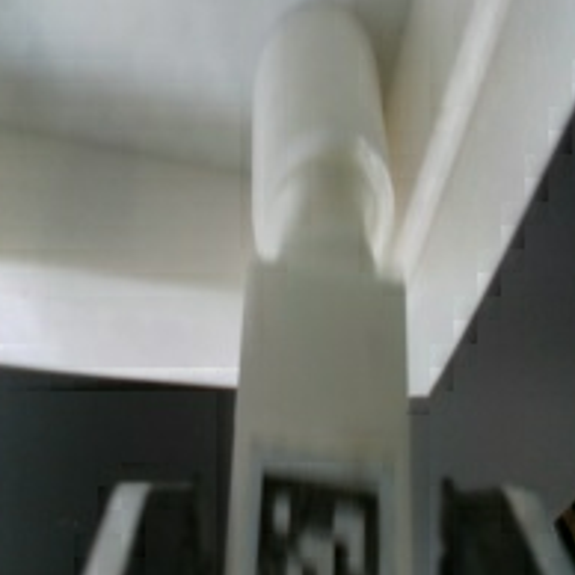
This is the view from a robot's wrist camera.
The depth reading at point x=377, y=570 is 7.9cm.
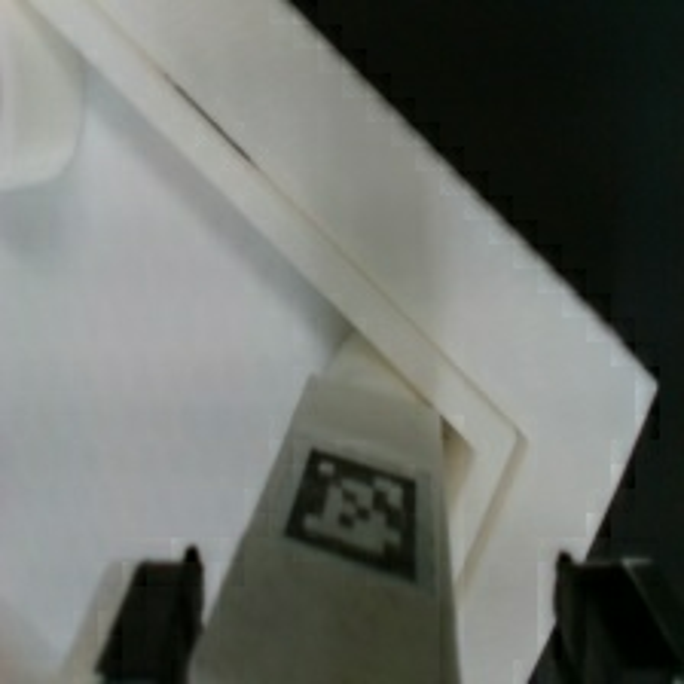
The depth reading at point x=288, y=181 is 10.9cm.
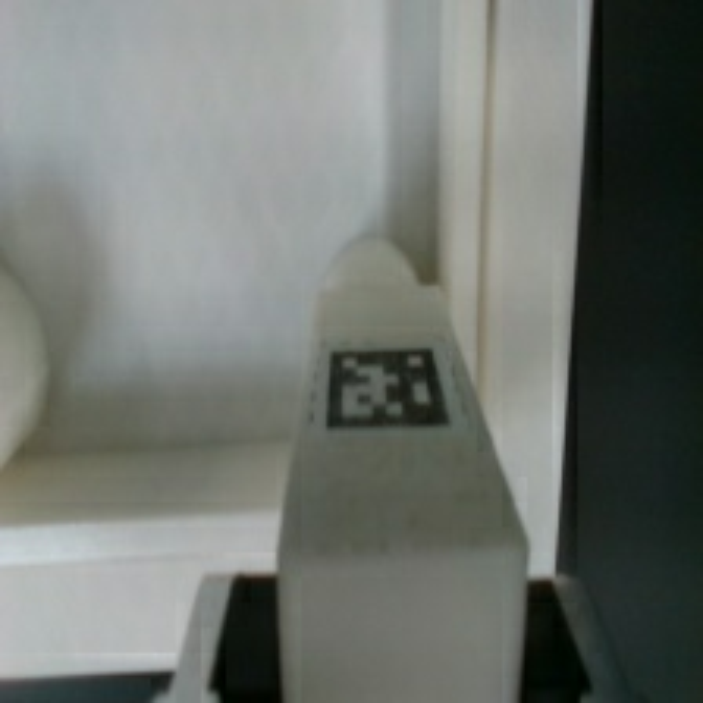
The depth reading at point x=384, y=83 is 13.6cm.
